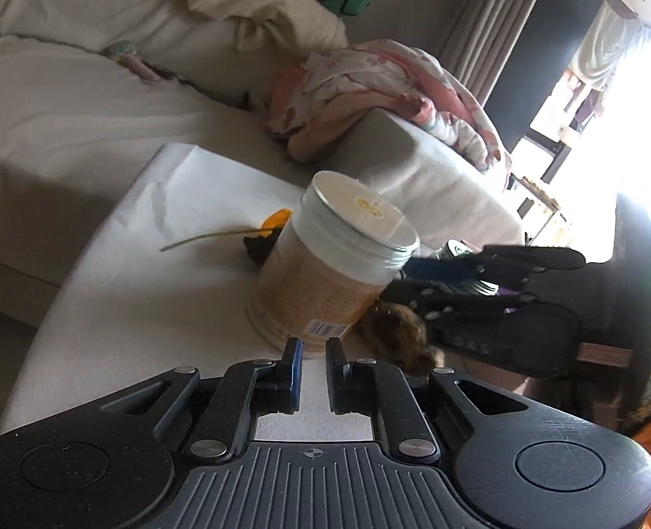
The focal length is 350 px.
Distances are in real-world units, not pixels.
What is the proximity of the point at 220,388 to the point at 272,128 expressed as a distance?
76.4 centimetres

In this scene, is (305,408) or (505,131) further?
(505,131)

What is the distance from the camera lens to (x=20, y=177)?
32.2cm

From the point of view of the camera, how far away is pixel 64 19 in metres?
0.604

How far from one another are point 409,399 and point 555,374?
0.119 meters

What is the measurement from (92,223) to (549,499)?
48.9 centimetres

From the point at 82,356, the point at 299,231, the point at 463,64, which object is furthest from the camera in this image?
the point at 463,64

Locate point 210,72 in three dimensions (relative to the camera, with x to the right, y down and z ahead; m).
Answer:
(-0.301, -0.509, 0.804)

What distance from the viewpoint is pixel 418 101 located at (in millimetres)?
554

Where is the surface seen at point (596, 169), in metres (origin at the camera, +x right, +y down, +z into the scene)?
(2.083, -0.715, 2.042)

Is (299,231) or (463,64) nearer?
(299,231)

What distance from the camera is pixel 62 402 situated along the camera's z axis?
120 millimetres

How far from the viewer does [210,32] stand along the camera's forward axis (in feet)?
2.448

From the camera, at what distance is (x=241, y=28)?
0.755 meters

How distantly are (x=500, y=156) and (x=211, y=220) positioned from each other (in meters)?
0.563

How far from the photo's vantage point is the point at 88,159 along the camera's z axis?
383mm

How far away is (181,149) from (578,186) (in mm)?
2864

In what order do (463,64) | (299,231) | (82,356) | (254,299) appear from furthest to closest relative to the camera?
1. (463,64)
2. (254,299)
3. (299,231)
4. (82,356)

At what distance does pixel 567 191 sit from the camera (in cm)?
229.0

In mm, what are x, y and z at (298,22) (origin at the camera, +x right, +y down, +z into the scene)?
(-61, -604, 735)

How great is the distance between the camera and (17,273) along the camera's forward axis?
401mm

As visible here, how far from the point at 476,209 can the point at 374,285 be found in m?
0.341

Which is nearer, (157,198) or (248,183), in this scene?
(157,198)
